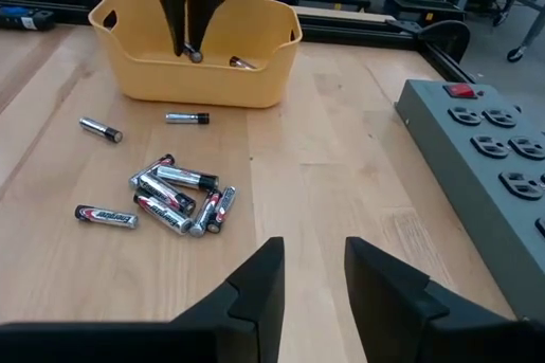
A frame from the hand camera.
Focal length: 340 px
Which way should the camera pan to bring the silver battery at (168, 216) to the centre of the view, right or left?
Left.
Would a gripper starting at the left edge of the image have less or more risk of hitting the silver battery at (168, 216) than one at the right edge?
More.
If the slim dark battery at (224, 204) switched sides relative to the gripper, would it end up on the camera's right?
Yes.
